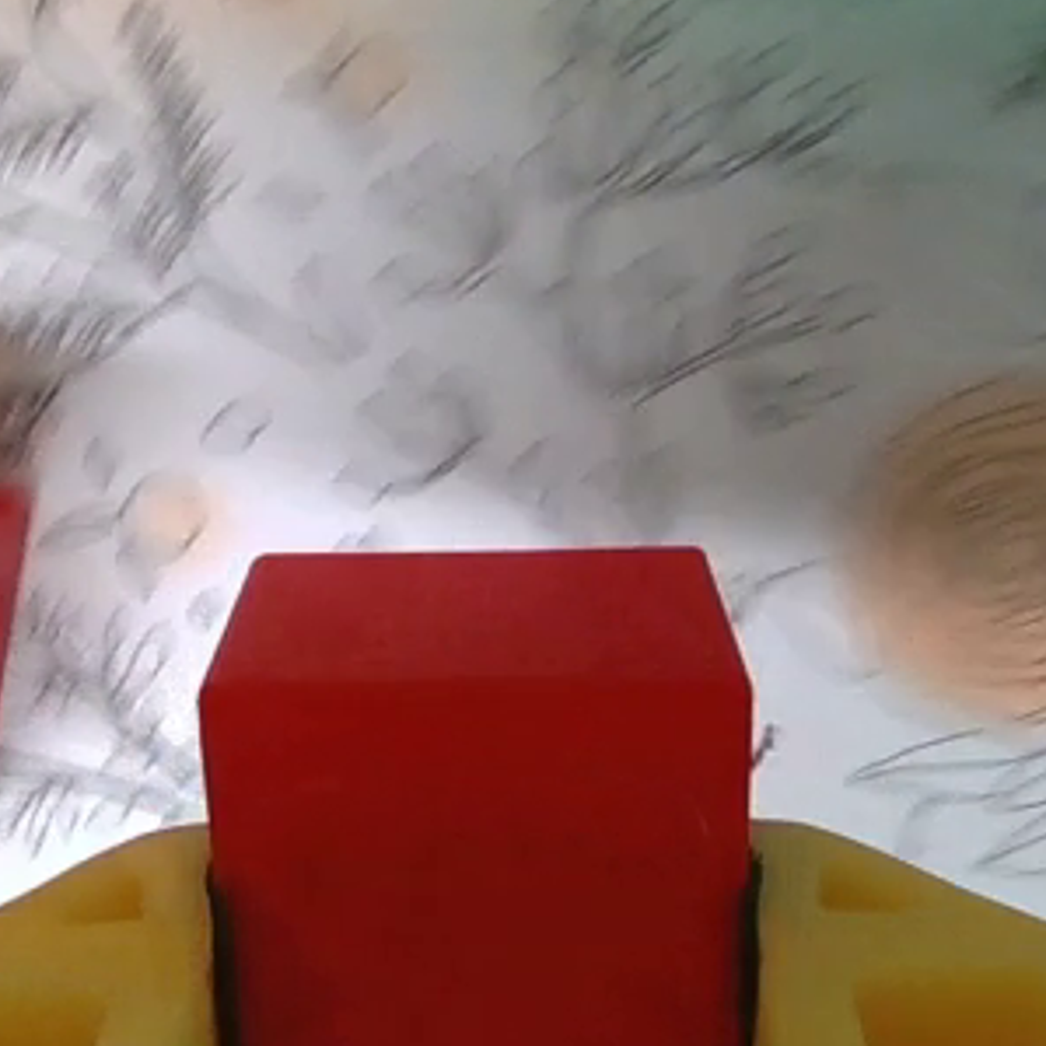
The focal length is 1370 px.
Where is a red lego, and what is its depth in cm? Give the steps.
Pixel: (477, 753)
Endpoints: (215, 851), (746, 851)
Size in pixels = 746 − 215 = 531 px
Physical size ≈ 3.1 cm
Depth = focal length × physical size ÷ size in pixels = 1370 × 3.1 ÷ 531 = 8.0 cm
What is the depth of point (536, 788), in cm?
7.8
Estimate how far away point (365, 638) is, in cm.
8.2
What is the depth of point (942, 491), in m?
0.150
